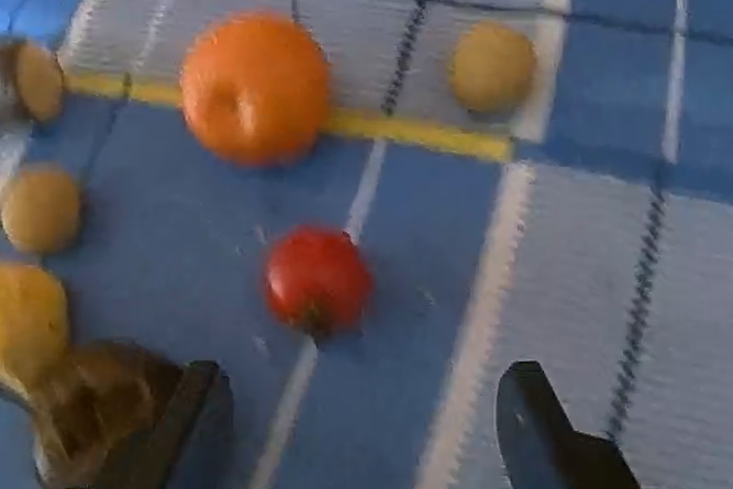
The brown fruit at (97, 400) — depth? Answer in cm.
14.9 centimeters from the camera.
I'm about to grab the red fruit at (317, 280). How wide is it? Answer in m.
0.027 meters wide.
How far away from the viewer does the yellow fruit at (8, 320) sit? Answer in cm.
Depth: 16.1 centimeters.
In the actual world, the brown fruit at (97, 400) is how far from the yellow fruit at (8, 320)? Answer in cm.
approx 3.7 centimeters
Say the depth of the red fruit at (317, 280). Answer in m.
Approximately 0.154 meters.
